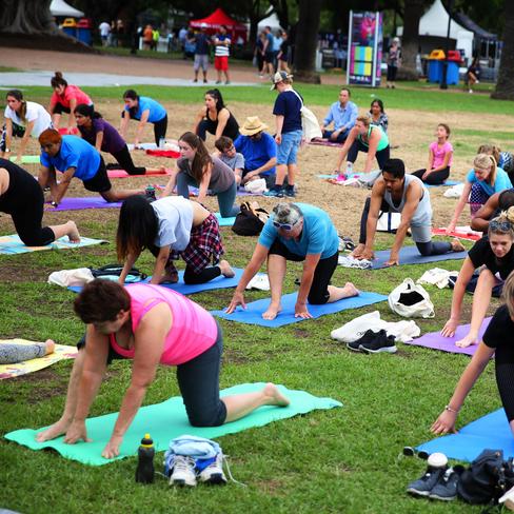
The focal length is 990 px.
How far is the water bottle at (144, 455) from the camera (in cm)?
473.4
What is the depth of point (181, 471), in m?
4.781
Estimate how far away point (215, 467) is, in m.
4.824
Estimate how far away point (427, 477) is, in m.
4.883
